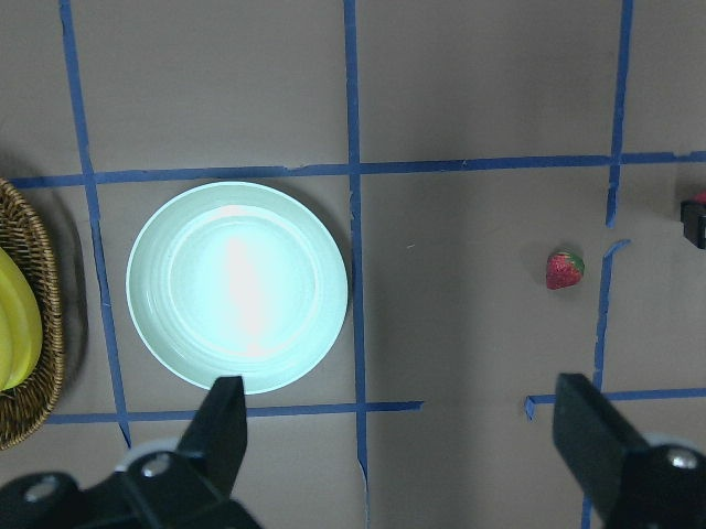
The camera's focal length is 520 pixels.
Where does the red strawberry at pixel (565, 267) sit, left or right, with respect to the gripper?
Right

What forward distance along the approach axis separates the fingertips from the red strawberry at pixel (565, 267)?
0.308 meters

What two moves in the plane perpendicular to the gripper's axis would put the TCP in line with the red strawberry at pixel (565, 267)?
0.164 meters to the right; 0.028 meters down

